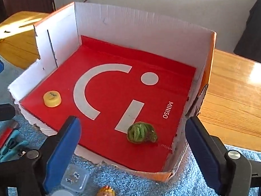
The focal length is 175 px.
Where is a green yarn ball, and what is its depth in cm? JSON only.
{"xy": [141, 132], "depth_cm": 20.7}
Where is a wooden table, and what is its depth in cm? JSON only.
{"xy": [247, 96], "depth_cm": 29.6}
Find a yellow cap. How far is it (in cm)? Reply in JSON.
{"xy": [52, 98], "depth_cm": 25.9}
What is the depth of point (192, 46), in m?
0.278
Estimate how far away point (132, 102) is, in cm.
28.1
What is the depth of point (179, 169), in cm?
19.8
